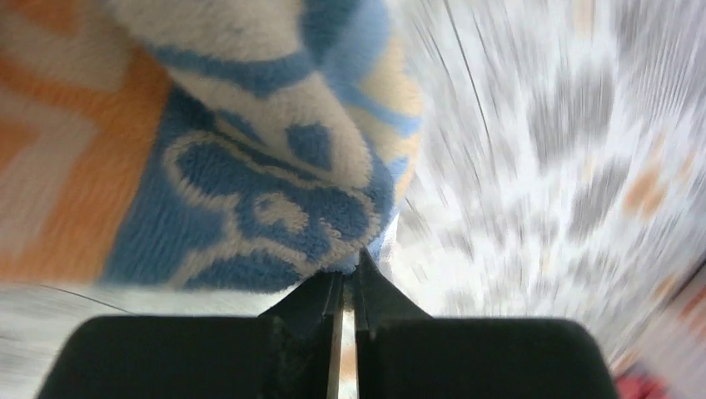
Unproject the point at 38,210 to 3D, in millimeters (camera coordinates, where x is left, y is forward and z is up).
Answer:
(80, 90, -2)

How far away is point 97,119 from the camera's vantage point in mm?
88

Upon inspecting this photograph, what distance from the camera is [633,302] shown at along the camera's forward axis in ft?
1.419

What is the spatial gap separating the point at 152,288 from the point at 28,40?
0.074 m

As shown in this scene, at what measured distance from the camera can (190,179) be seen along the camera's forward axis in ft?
0.336

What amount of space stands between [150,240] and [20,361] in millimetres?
57

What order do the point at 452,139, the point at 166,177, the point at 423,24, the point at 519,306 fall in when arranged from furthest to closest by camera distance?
1. the point at 519,306
2. the point at 452,139
3. the point at 423,24
4. the point at 166,177

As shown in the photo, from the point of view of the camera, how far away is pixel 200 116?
98mm

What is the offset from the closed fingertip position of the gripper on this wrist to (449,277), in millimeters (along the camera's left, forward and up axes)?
(-57, 56, -23)

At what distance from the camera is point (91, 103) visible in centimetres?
8.6

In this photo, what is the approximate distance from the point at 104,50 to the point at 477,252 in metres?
0.190

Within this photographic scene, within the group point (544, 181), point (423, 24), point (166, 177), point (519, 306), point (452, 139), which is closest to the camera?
point (166, 177)

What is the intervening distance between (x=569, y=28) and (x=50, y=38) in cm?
18.3

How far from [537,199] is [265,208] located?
16.9cm

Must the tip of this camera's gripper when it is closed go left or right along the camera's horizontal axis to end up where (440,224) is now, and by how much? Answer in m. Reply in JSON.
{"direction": "right", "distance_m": 0.045}

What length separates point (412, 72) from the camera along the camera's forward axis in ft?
0.418

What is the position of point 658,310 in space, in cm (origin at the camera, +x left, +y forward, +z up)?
(-43.9, 51.3, -15.6)

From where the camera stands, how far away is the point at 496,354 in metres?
0.032

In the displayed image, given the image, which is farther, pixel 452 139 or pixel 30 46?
pixel 452 139

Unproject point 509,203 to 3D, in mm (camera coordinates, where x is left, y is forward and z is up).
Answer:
(-86, 198, 0)

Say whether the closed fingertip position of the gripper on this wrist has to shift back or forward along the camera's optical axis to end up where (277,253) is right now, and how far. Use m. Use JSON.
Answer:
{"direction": "back", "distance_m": 0.037}

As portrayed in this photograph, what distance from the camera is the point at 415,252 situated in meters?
0.178

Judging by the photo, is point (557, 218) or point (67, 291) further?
point (557, 218)

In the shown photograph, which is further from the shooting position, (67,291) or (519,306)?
(519,306)

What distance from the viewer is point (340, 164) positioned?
0.107m

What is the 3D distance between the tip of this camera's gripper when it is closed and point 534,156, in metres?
0.114

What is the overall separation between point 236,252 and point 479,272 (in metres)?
0.158
